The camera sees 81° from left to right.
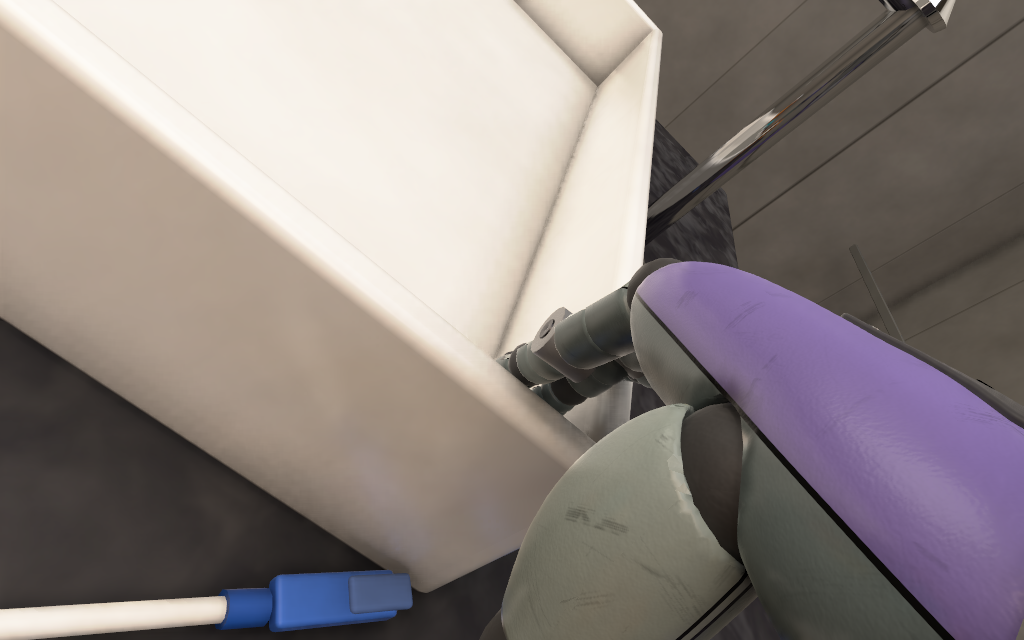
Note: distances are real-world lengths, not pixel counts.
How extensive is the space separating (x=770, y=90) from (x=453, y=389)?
1603mm

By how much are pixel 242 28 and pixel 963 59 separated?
1.634 meters

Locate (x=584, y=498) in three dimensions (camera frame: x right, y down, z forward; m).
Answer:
(0.010, 0.025, 0.085)

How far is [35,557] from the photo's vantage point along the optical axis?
17.6 cm

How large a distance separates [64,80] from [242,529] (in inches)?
5.99

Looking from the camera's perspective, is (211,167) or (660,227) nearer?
(211,167)

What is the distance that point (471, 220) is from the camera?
1.323 feet

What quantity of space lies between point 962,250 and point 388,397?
1932 mm

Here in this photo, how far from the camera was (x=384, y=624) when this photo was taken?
9.18 inches

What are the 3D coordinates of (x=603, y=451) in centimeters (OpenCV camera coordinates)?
(1.3, 1.9, 8.8)

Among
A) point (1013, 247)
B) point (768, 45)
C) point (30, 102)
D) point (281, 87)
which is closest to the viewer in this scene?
point (30, 102)

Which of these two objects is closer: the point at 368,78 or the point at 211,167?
the point at 211,167

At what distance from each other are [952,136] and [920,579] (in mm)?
1832

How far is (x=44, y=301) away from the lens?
191 millimetres

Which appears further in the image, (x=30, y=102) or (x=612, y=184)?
(x=612, y=184)

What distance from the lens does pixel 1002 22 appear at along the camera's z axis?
133.1cm

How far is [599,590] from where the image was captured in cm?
8.0

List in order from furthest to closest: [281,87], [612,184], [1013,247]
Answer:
[1013,247] → [612,184] → [281,87]

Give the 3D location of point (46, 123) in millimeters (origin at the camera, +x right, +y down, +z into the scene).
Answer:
(-116, -49, 151)

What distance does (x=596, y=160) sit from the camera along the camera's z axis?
1.595ft

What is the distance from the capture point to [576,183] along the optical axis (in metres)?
0.488

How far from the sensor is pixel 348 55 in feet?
1.360

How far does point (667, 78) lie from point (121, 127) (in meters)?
1.587
